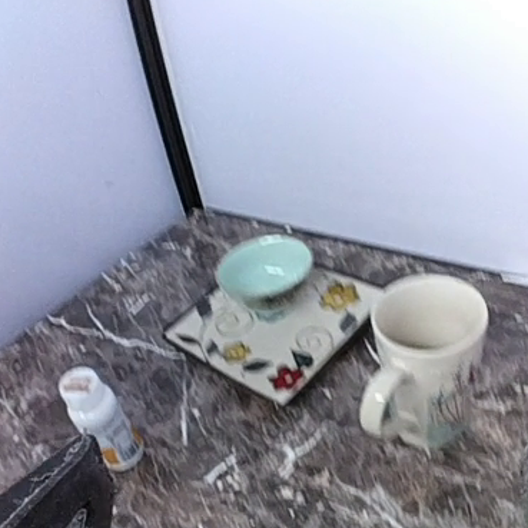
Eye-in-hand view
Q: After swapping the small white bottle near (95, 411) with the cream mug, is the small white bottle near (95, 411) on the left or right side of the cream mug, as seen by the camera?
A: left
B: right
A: B
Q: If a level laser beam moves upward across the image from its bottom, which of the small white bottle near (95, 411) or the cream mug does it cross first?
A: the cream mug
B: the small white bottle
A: B
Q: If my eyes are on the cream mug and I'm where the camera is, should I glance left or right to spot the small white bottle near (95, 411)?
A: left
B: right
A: A
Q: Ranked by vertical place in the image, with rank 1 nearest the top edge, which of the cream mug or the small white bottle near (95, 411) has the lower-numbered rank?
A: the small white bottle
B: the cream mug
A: B
